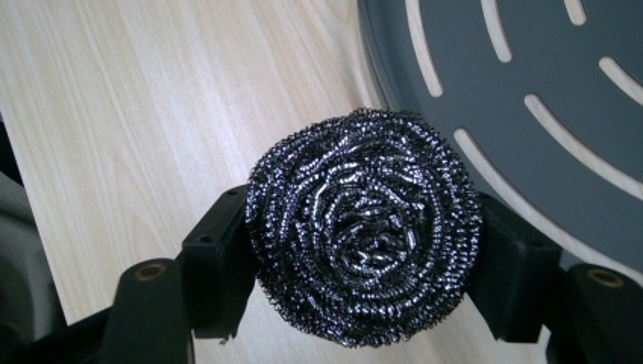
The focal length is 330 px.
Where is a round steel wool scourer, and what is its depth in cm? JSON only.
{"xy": [364, 219], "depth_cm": 6.1}
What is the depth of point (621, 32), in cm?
16.9
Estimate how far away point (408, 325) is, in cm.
6.6
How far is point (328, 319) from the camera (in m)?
0.066
